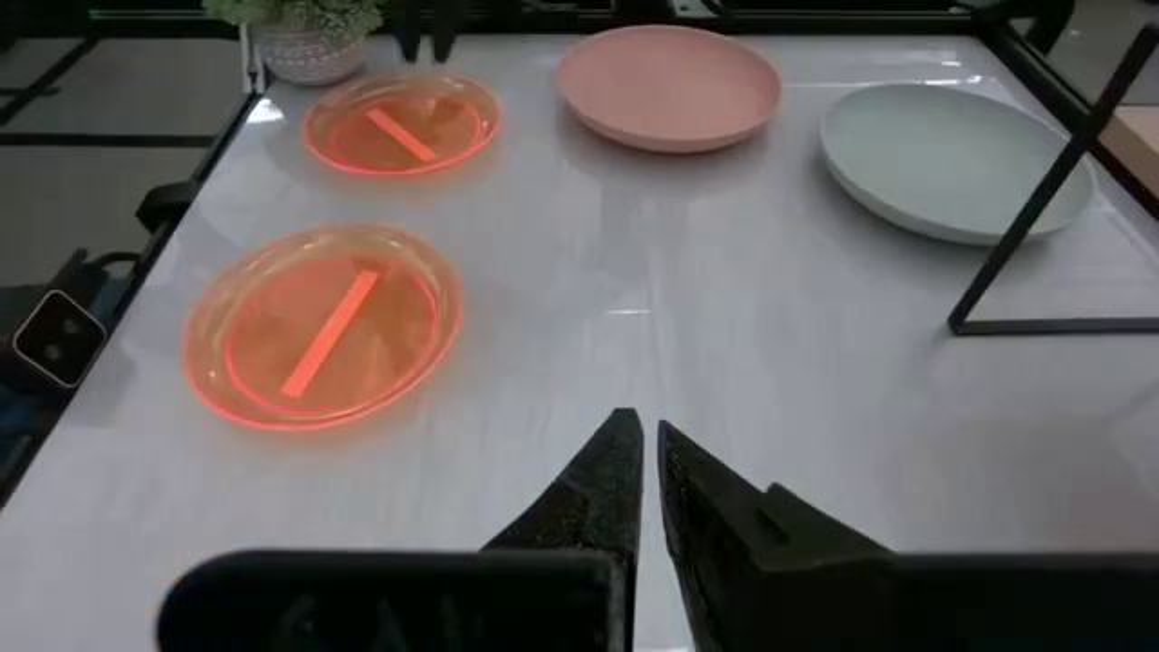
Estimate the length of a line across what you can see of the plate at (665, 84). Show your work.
True span ≈ 18.9 cm
Edge pixels: (558, 88), (779, 88)
Apparent span = 779 - 558 = 221 px
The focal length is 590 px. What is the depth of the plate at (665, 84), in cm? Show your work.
Depth = focal length × true span / apparent span = 590 × 18.9 / 221 = 50.5 cm
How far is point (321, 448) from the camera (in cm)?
30.9
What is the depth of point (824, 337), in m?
0.361
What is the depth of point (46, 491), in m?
0.291
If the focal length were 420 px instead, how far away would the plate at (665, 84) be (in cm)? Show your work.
Depth = focal length × true span / apparent span = 420 × 18.9 / 221 = 35.9 cm
